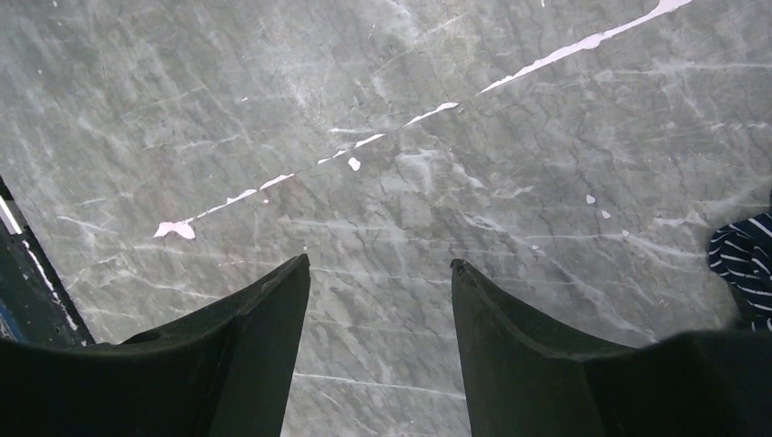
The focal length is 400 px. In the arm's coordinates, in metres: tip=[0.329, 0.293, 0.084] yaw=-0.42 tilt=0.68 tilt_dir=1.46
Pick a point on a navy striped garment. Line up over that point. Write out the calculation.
Navy striped garment: pixel (741, 241)
Where the gripper would land: (415, 221)
Error right in the picture ≈ 0.146 m
Error up in the picture ≈ 0.003 m
Picture right, in the arm's axes = (cos(yaw), sin(yaw)) = (cos(-0.42), sin(-0.42)) = (0.913, -0.408)
Picture up, in the arm's axes = (-sin(yaw), cos(yaw)) = (0.408, 0.913)
Move = error right × picture right + error up × picture up = 0.146 × (0.913, -0.408) + 0.003 × (0.408, 0.913) = (0.135, -0.057) m
Target = tip + move = (0.329, 0.293) + (0.135, -0.057) = (0.464, 0.236) m
Length of the move = √(0.135² + (-0.057)²) = 0.147 m
Lined up already (within 0.02 m)? 0.147 ≥ 0.02, so no
